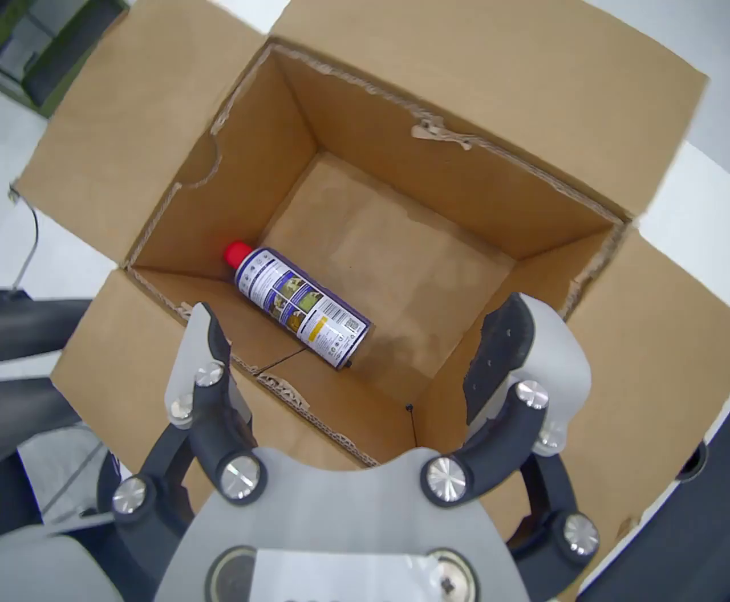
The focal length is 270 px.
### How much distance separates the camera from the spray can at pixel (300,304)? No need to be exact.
29 centimeters

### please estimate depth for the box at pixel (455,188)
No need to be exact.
25 centimeters

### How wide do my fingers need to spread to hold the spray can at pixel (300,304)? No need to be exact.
6 centimeters

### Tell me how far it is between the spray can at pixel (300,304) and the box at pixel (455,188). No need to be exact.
19 centimeters

